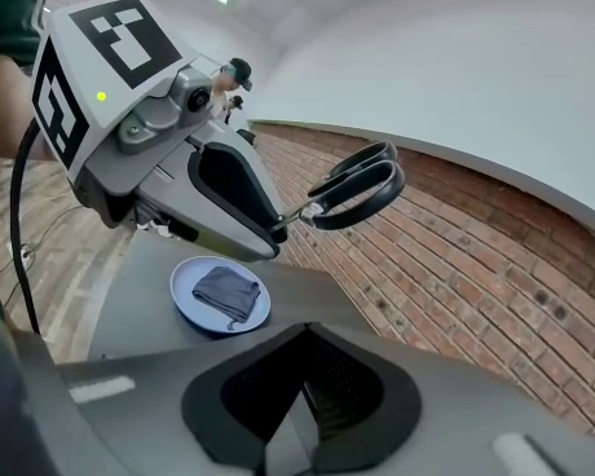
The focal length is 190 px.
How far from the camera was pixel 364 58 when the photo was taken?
3.080ft

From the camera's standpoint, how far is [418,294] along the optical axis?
0.595 metres

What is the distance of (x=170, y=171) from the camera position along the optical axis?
0.344 feet

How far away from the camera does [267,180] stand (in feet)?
0.535

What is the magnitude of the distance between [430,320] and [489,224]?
36.2cm

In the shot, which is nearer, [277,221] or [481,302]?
[277,221]

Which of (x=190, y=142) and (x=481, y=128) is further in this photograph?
(x=481, y=128)

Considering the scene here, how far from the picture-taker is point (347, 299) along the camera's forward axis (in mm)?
805

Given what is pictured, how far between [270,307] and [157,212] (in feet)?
1.597

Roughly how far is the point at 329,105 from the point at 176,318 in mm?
1373

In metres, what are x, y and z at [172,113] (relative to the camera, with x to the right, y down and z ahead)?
(-0.076, -0.074, 0.096)

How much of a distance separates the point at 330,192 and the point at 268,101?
3076 millimetres

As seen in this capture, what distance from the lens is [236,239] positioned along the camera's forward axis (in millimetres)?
127

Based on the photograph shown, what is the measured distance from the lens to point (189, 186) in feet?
0.368

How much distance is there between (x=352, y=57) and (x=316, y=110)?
0.482 m

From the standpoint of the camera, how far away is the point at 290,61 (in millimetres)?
2311

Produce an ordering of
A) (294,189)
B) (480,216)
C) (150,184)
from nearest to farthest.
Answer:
1. (150,184)
2. (480,216)
3. (294,189)

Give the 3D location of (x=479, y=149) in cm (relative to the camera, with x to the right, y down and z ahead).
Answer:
(52.1, -25.4, 40.2)

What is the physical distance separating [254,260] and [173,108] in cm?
11.6

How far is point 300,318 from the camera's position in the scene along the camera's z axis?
56.3 centimetres

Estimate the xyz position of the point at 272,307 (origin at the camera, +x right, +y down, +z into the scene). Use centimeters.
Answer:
(-7.3, 19.8, 54.8)

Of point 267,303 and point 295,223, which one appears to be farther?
point 295,223

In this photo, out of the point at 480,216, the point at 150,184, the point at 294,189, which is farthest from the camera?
the point at 294,189
